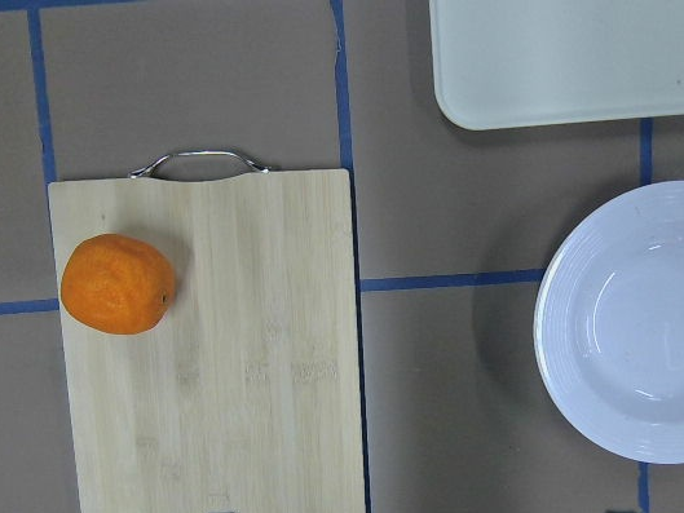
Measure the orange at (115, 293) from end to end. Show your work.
True size ≈ 7.2 cm
Edge pixels: (103, 332), (134, 238)
Apparent size = √((134 − 103)² + (332 − 238)²) = 99 px
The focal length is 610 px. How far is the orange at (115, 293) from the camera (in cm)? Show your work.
Distance from the camera = focal length × true size / apparent size = 610 × 7.2 / 99 = 44.4 cm
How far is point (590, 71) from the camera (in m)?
0.46
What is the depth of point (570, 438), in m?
0.52
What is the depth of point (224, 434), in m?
0.50
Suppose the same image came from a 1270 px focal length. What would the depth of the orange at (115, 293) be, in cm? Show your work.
Distance from the camera = focal length × true size / apparent size = 1270 × 7.2 / 99 = 92.4 cm
